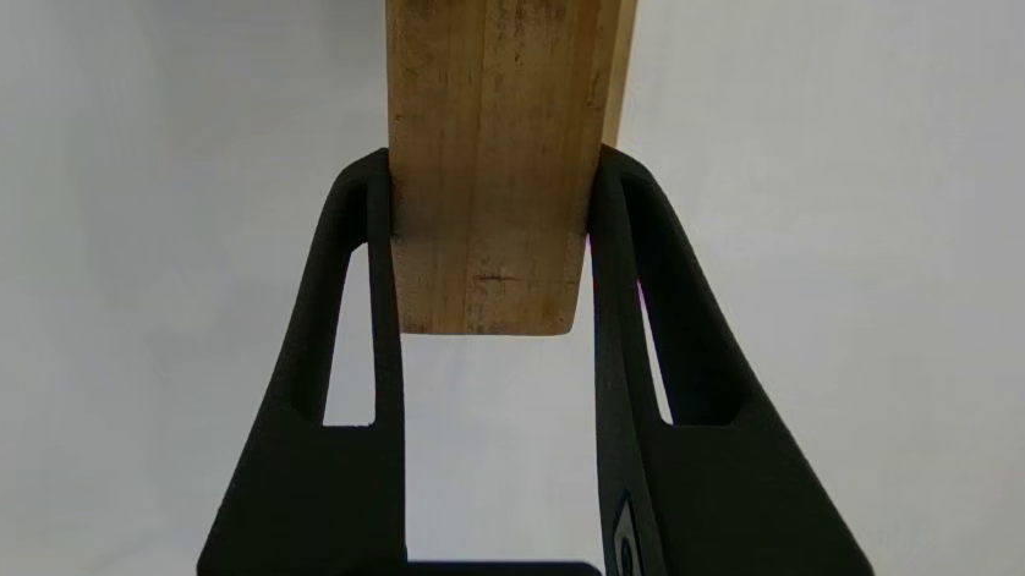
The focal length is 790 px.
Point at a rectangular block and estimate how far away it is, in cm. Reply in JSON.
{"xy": [502, 7], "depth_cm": 11.6}
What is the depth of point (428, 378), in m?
0.26
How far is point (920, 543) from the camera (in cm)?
31.9
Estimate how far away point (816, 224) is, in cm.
24.6
